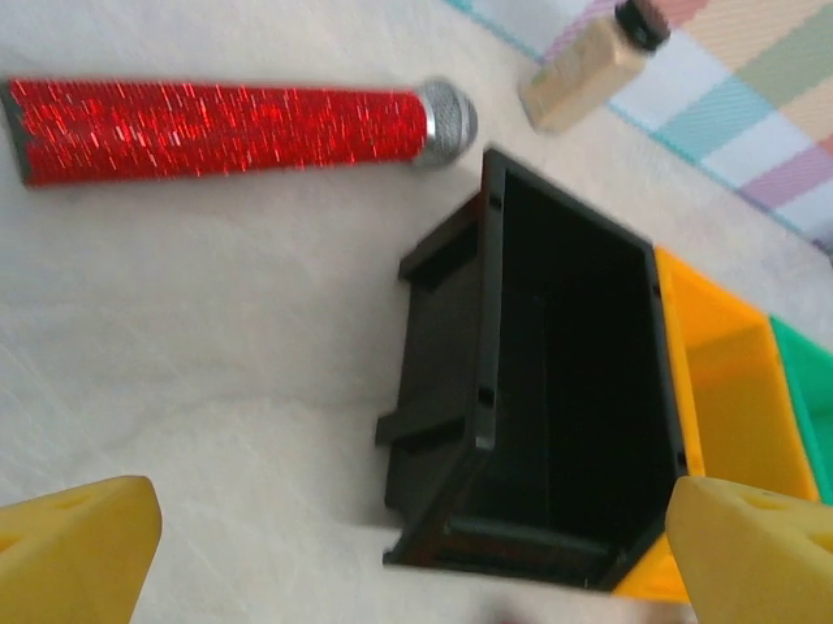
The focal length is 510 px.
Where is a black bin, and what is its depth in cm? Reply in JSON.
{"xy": [534, 438], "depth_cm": 28.8}
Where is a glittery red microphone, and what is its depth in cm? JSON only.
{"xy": [80, 130], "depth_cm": 18.1}
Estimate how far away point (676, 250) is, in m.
0.474
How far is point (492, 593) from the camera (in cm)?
24.2
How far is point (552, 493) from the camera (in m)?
0.275
